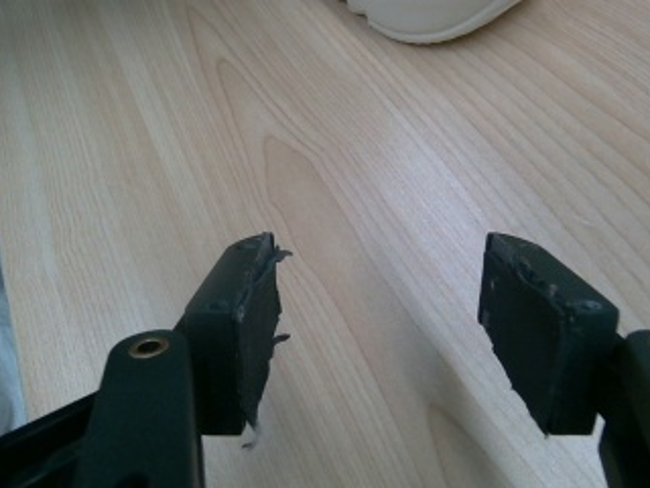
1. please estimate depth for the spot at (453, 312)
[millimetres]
about 148 mm
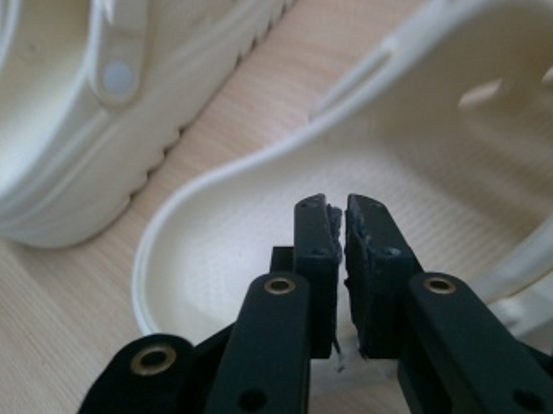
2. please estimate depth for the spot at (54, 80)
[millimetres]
about 225 mm
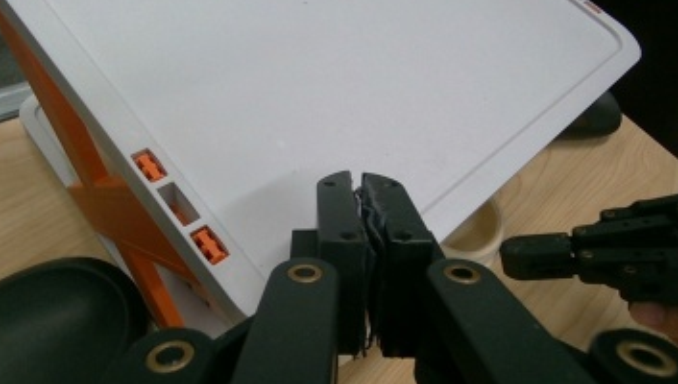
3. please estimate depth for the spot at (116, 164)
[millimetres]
about 108 mm
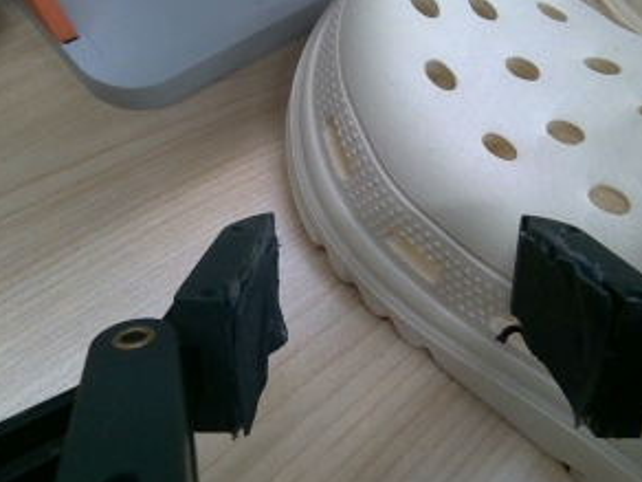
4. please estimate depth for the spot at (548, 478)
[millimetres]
about 149 mm
